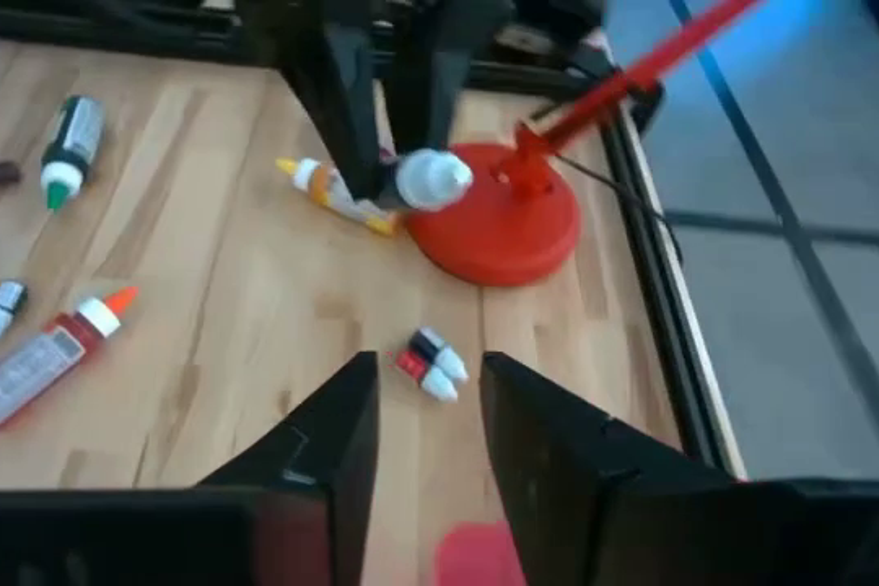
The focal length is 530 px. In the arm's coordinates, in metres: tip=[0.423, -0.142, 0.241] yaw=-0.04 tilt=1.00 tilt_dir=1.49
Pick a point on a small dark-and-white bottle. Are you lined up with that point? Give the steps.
Small dark-and-white bottle: pixel (433, 349)
Going straight down, the gripper lands at: (380, 575)
Error right in the image ≈ 0.035 m
Error up in the image ≈ 0.140 m
Image right, in the arm's axes = (cos(yaw), sin(yaw)) = (cos(-0.04), sin(-0.04)) = (0.999, -0.040)
Image up, in the arm's axes = (-sin(yaw), cos(yaw)) = (0.040, 0.999)
Move = error right × image right + error up × image up = 0.035 × (0.999, -0.040) + 0.140 × (0.040, 0.999) = (0.041, 0.138) m
Goal = tip + move = (0.423, -0.142) + (0.041, 0.138) = (0.464, -0.004) m
Length of the move = √(0.041² + 0.138²) = 0.144 m
Lined up (within 0.02 m)? 0.144 ≥ 0.02, so no
